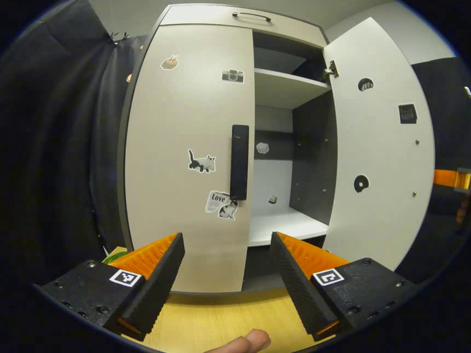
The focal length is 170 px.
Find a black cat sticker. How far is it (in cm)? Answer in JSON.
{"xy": [202, 165], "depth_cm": 31.1}
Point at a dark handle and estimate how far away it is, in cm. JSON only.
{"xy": [240, 130], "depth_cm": 28.3}
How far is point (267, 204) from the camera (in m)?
0.65
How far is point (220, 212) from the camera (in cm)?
31.8
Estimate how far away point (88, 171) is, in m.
0.62
